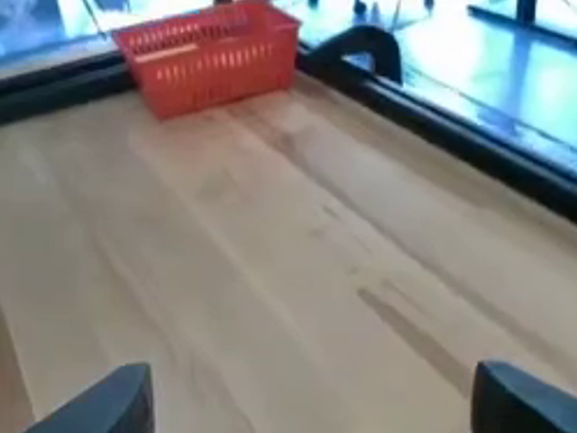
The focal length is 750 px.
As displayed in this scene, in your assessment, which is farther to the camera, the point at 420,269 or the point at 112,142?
the point at 112,142

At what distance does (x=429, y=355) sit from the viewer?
0.367 m

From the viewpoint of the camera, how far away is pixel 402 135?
1.916 feet

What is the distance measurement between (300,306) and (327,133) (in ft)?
0.739

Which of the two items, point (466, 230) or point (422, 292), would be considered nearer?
point (422, 292)

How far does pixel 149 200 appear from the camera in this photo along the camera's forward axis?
1.749 feet

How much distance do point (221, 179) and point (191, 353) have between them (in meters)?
0.194

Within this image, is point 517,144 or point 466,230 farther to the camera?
point 517,144

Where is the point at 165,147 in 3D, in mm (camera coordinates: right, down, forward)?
(-100, -56, 610)

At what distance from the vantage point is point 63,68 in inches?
29.58

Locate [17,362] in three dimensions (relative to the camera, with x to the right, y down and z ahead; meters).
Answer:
(-0.144, 0.078, 0.387)

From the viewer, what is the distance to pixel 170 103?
65.7 cm

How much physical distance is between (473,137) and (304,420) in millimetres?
275

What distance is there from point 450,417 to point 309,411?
0.063 metres

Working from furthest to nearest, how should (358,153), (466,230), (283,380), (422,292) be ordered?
1. (358,153)
2. (466,230)
3. (422,292)
4. (283,380)

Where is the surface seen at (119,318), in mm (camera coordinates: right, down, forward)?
(-95, 57, 415)

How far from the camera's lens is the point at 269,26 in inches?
28.73

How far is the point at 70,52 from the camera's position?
812 mm

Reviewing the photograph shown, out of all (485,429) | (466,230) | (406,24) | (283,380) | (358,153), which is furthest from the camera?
(406,24)

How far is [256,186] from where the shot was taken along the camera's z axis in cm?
53.5

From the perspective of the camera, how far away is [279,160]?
56.8 cm

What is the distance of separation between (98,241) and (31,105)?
0.272m

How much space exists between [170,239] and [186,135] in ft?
0.539
